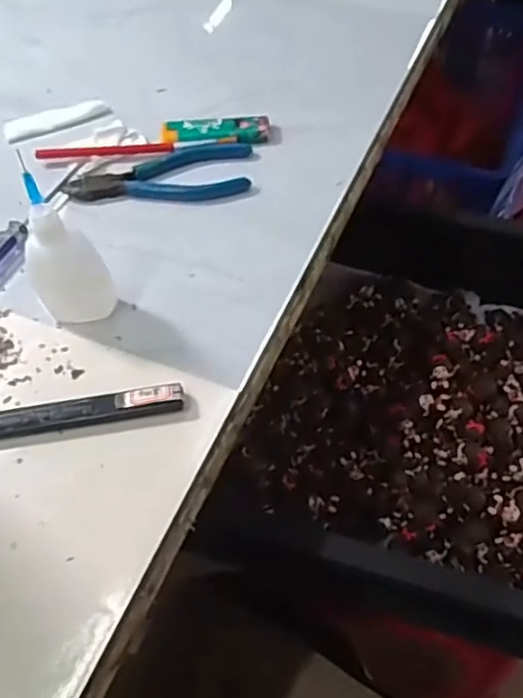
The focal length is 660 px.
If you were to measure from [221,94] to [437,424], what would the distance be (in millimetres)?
359

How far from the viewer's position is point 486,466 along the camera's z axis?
587mm

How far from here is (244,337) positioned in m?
0.394

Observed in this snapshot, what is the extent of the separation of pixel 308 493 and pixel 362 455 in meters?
0.064

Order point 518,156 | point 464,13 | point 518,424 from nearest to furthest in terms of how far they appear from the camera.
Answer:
point 518,424 < point 518,156 < point 464,13

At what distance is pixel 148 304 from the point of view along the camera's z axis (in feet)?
1.354

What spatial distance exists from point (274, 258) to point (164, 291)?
74mm

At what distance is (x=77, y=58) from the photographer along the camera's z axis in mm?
575

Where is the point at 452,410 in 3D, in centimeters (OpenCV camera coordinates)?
(18.4, 5.9, 62.7)

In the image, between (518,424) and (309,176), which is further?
(518,424)

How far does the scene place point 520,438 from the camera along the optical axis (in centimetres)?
61.2

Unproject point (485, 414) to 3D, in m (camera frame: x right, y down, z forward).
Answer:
(0.216, 0.064, 0.627)

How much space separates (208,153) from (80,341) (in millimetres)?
173

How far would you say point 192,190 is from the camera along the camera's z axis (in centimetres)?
46.4

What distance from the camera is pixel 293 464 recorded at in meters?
0.644

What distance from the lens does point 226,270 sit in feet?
1.394

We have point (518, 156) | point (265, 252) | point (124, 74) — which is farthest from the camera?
point (518, 156)

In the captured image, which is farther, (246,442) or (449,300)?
(449,300)

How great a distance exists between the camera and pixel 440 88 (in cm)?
134.8

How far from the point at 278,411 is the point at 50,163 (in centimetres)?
32.0

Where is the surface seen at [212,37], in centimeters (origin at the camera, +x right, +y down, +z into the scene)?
(-4.0, -26.1, 57.1)

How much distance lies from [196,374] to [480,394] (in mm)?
366

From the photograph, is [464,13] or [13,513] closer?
[13,513]
